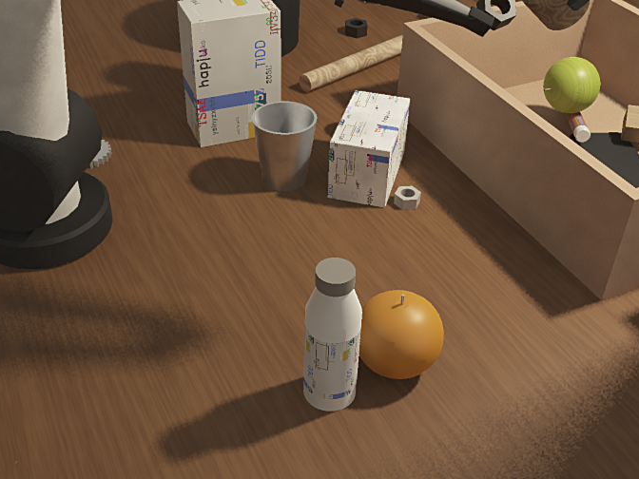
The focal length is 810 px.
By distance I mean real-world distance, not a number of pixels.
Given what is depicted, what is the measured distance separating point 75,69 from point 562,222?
70.1 centimetres

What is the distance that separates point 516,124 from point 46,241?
486mm

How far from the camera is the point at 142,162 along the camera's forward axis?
951 millimetres

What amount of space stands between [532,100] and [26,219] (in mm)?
670

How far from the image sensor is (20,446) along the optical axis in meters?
0.635

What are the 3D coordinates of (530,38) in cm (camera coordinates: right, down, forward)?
(27.9, -26.7, 107.6)

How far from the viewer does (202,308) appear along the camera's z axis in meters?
0.762

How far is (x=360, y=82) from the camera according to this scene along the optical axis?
1120 millimetres

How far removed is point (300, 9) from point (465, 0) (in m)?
0.279

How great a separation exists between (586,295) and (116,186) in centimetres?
51.7

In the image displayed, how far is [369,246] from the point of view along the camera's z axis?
84.0 cm

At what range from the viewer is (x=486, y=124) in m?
0.884

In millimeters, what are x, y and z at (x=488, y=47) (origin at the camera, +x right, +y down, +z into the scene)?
(219, -249, 1054)

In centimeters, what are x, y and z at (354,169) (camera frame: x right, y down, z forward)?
(3.7, -7.5, 87.2)

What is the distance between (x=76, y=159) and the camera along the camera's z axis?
0.780m

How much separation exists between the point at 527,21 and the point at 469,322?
48.8 centimetres

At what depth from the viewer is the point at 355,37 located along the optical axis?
4.031 feet

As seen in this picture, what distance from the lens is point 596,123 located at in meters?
1.042
